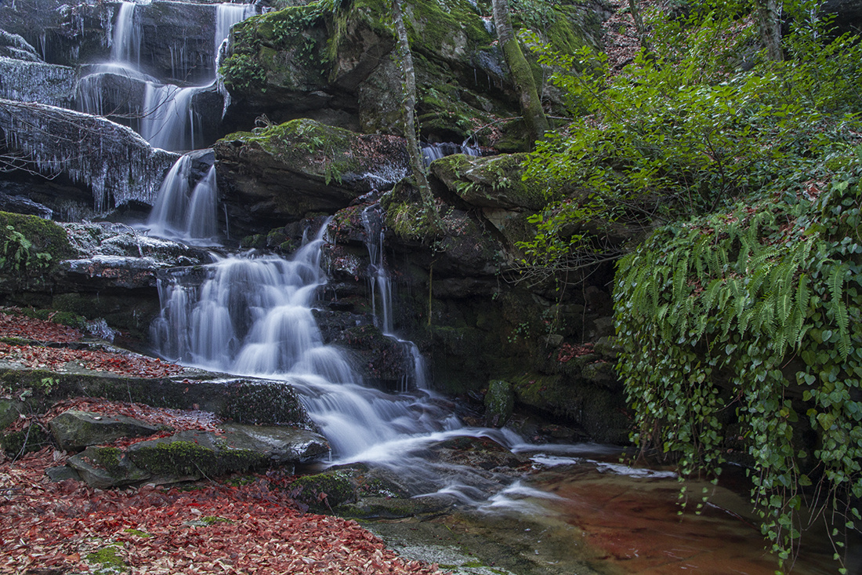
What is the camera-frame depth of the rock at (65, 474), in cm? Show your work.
Edges: (46, 474), (77, 472)
Actual span across the line of sight ≈ 29.4 cm
Span in the image = √((77 - 46)² + (474 - 472)²) = 31 px
Focal length ≈ 490 px
Distance = focal length × actual span / span in the image = 490 × 29.4 / 31 = 464.7 cm
